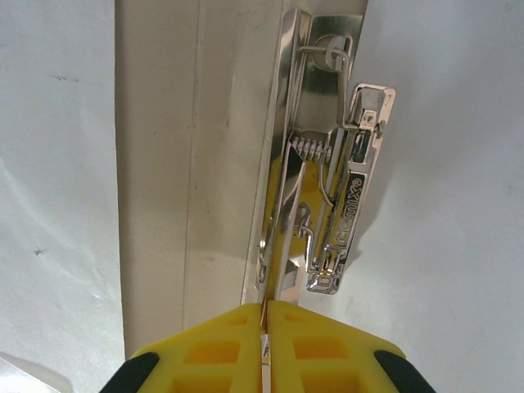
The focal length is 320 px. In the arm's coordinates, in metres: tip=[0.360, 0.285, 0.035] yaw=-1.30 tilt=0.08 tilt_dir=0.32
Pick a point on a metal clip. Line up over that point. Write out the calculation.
Metal clip: at (344, 188)
Where the gripper would land: (266, 284)
Error right in the picture ~ 0.023 m
Error up in the picture ~ 0.036 m
Picture right, in the arm's axes = (cos(yaw), sin(yaw)) = (cos(-1.30), sin(-1.30)) = (0.267, -0.964)
Picture up, in the arm's axes = (-sin(yaw), cos(yaw)) = (0.964, 0.267)
Move = error right * picture right + error up * picture up = 0.023 * (0.267, -0.964) + 0.036 * (0.964, 0.267) = (0.041, -0.013) m
Target = tip + move = (0.360, 0.285) + (0.041, -0.013) = (0.401, 0.272) m
Distance to move = sqrt(0.041**2 + (-0.013)**2) = 0.043 m
Lined up already (within 0.02 m)? 0.043 >= 0.02, so no
